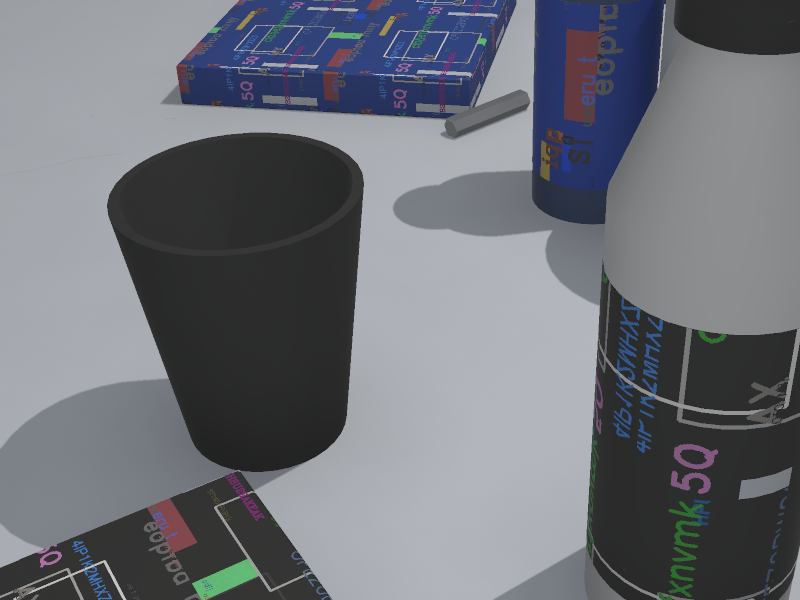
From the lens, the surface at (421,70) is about 538 millimetres away.
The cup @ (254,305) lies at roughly 305 millimetres from the camera.
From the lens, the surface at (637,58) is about 422 millimetres away.
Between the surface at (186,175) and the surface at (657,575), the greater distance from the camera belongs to the surface at (186,175).
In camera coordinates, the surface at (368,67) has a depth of 543 millimetres.
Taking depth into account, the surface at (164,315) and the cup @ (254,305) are 27 millimetres apart.
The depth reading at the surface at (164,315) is 315 millimetres.
